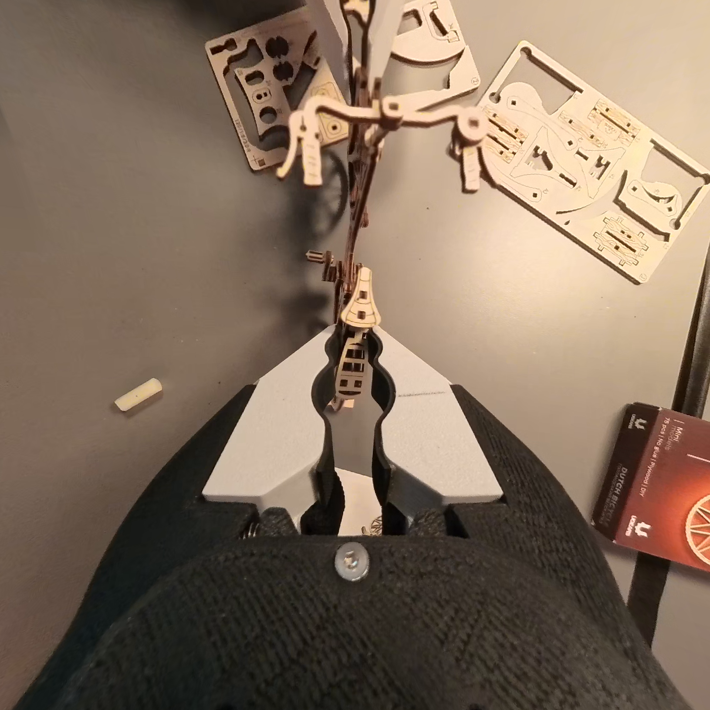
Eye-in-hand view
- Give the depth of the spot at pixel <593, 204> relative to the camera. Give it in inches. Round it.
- 8 inches from the camera.
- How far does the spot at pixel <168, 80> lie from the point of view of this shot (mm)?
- It's about 200 millimeters away.
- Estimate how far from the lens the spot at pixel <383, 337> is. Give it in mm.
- Around 121 millimeters.
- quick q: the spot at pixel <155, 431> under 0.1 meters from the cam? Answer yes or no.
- No
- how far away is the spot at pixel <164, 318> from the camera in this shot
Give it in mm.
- I'd estimate 202 millimeters.
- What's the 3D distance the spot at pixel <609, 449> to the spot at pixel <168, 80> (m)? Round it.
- I get 0.40 meters.
